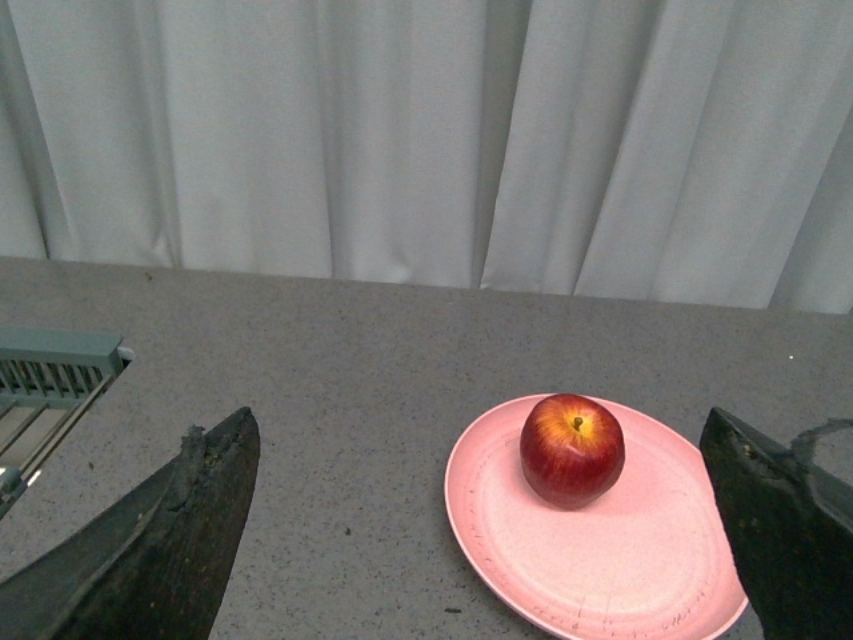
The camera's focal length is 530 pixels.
Relative to the apple, which way, left or right in the camera view, is the gripper's sideways misalignment?
left
Which sideways error, left or right from the camera's view, does the gripper have when the apple is the reference?
left
